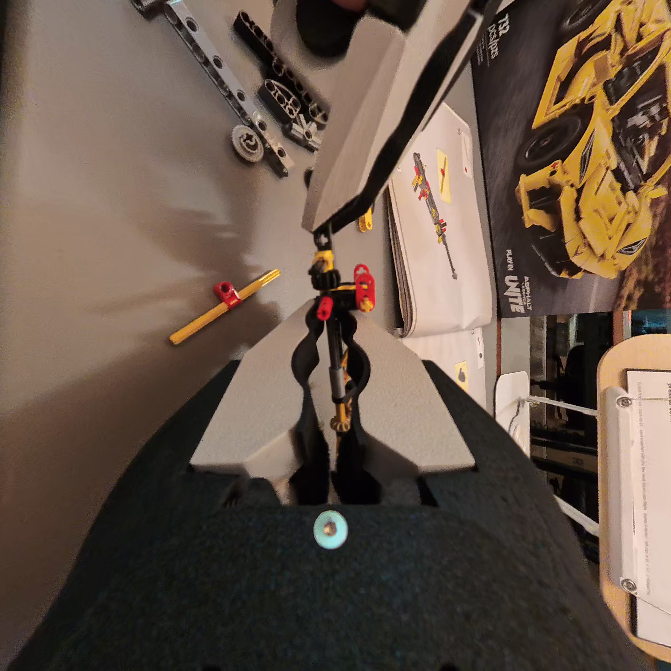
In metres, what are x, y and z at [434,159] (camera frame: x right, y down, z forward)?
(0.108, -0.192, 0.308)

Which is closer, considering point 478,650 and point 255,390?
point 478,650

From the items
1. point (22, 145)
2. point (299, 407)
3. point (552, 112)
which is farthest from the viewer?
point (552, 112)

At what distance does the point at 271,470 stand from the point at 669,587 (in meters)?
0.486

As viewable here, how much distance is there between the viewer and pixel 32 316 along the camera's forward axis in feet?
0.346

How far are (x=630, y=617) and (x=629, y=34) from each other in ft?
1.993

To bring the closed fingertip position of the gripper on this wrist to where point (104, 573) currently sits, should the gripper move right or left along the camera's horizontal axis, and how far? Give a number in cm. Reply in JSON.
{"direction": "left", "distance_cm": 3.8}

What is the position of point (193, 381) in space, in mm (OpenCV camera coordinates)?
(-72, 23, 143)

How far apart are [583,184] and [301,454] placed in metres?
0.452

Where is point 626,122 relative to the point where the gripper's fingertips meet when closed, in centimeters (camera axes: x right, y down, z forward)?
(30.9, -21.1, 14.6)

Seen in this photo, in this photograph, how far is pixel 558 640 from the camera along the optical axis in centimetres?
3.8

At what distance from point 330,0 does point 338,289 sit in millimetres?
92

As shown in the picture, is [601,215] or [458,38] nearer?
[458,38]

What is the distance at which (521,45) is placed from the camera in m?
0.336

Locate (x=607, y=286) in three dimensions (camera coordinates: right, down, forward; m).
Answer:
(0.333, -0.060, 0.345)

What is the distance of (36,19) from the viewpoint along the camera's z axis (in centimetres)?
10.7

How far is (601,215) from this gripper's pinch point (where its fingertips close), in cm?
38.2

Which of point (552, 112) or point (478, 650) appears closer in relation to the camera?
point (478, 650)

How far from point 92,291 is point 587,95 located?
49.4 centimetres

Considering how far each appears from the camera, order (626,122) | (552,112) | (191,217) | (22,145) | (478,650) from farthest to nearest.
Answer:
(552,112), (626,122), (191,217), (22,145), (478,650)

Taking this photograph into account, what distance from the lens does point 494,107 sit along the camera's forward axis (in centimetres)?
37.1

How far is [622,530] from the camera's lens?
0.299 m

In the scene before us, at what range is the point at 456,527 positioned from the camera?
5.0cm

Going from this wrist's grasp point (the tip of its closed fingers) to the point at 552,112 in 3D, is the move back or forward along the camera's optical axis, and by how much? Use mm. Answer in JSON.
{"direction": "forward", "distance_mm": 183}

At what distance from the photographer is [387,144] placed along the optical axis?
126 mm

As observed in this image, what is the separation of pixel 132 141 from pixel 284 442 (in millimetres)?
151

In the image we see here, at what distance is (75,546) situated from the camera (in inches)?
4.43
